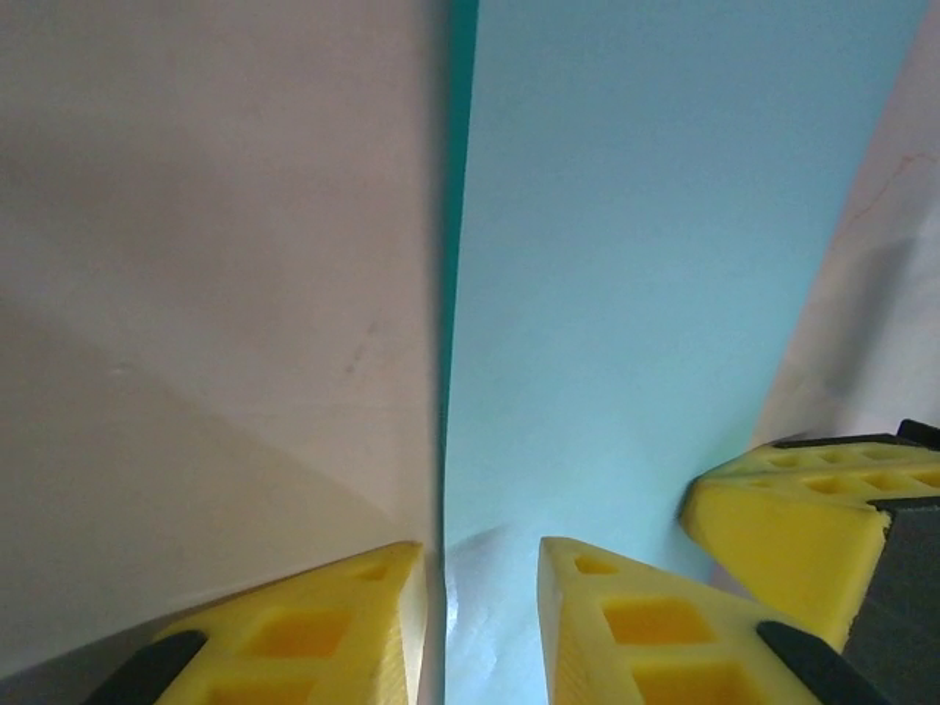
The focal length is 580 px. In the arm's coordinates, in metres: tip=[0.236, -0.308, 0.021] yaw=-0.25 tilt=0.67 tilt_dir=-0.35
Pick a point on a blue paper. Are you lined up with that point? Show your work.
Blue paper: pixel (664, 150)
Going straight down, the gripper lands at: (466, 552)
Error right in the picture ≈ 0.036 m
Error up in the picture ≈ 0.060 m
Picture right, in the arm's axes = (cos(yaw), sin(yaw)) = (cos(-0.25), sin(-0.25)) = (0.969, -0.247)
Picture up, in the arm's axes = (-sin(yaw), cos(yaw)) = (0.247, 0.969)
Move = error right × picture right + error up × picture up = 0.036 × (0.969, -0.247) + 0.060 × (0.247, 0.969) = (0.050, 0.049) m
Goal = tip + move = (0.236, -0.308) + (0.050, 0.049) = (0.286, -0.259) m
Length of the move = √(0.050² + 0.049²) = 0.070 m
Lined up (within 0.02 m)? 0.070 ≥ 0.02, so no
